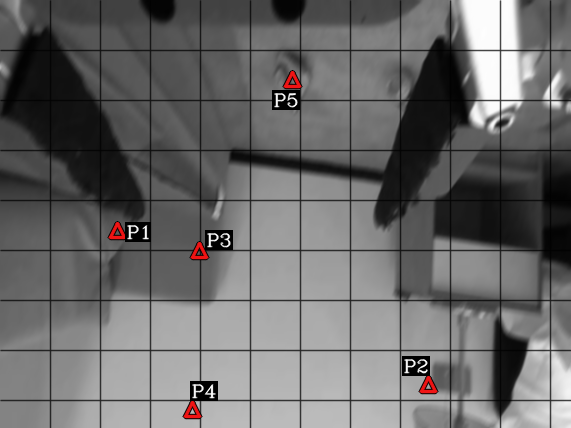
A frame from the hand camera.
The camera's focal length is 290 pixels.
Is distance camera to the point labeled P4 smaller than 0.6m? Nope.
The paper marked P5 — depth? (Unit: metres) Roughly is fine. The distance between the lens and the paper marked P5 is 0.78m.
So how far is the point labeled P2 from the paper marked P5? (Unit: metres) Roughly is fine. In the real scene, the point labeled P2 and the paper marked P5 are separated by 1.23m, point to point.
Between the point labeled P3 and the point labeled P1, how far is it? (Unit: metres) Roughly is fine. distance from the point labeled P1 to the point labeled P3 is roughly 0.32m
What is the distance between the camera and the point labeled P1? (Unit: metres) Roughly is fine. The picture puts the point labeled P1 at a depth of 1.13m.
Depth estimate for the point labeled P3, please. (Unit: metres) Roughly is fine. In this image, the depth of the point labeled P3 is roughly 1.23m.
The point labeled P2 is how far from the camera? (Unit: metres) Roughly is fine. The point labeled P2 is at a depth of 1.34m.
